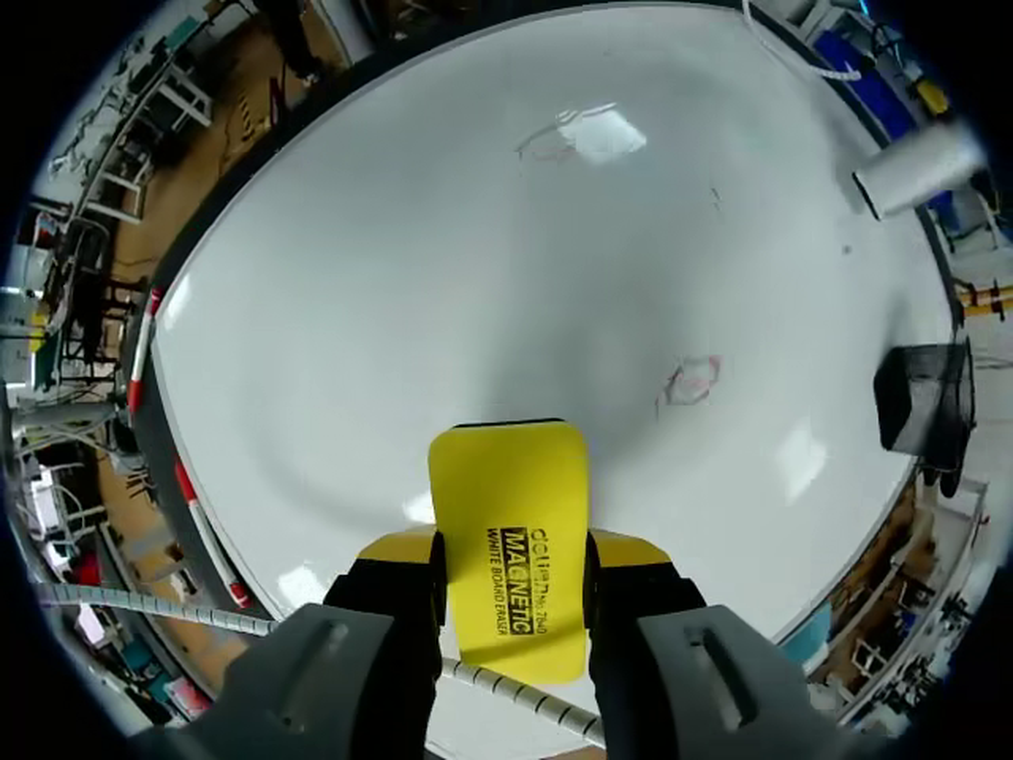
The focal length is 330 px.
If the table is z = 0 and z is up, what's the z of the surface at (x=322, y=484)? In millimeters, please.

0

